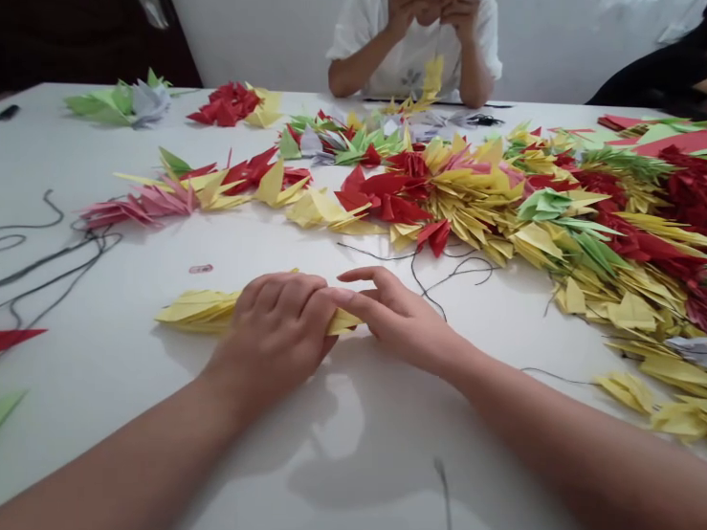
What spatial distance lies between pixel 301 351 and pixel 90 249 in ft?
1.01

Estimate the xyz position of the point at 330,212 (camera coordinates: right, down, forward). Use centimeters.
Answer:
(-2.7, -8.7, 38.0)

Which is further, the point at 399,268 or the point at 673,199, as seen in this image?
the point at 673,199

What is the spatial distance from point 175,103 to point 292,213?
654 millimetres

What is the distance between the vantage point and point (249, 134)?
2.166 feet

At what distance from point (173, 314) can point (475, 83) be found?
97.2cm

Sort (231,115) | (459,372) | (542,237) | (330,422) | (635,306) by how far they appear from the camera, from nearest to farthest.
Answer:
(459,372) → (330,422) → (635,306) → (542,237) → (231,115)

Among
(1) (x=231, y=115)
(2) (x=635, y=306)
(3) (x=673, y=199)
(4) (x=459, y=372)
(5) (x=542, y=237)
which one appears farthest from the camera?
(1) (x=231, y=115)

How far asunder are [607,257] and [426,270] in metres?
0.19

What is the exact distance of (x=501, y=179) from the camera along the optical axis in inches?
14.37

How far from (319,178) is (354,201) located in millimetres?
124

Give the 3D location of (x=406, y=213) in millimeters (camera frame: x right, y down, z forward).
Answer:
(66, -83, 364)

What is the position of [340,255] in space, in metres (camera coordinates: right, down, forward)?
(-0.014, -0.014, 0.352)

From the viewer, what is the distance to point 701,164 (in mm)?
370

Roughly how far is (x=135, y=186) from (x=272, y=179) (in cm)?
15.4

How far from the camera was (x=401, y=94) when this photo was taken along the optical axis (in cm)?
90.3

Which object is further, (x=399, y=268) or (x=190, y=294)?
(x=399, y=268)

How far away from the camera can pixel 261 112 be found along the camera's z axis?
652 mm

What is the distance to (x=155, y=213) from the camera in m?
0.40

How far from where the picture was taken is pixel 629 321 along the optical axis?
262 millimetres

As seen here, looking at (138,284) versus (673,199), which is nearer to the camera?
(138,284)

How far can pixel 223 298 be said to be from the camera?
0.26 metres

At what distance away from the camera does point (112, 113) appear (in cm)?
63.2
